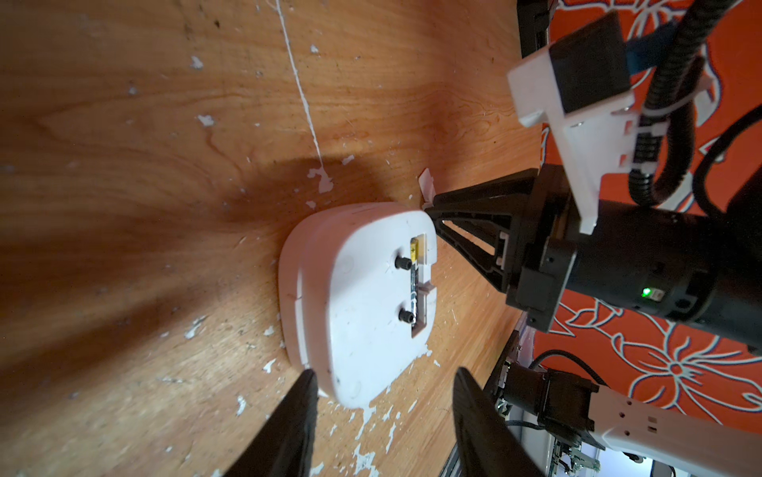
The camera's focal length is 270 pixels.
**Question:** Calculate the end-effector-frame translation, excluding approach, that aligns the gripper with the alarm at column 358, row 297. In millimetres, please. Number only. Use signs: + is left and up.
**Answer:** 12, 10

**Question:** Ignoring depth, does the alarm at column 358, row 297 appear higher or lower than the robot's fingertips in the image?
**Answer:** higher

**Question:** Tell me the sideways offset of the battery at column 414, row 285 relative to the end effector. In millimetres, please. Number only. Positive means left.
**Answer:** -17

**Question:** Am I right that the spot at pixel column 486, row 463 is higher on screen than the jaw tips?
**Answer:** no

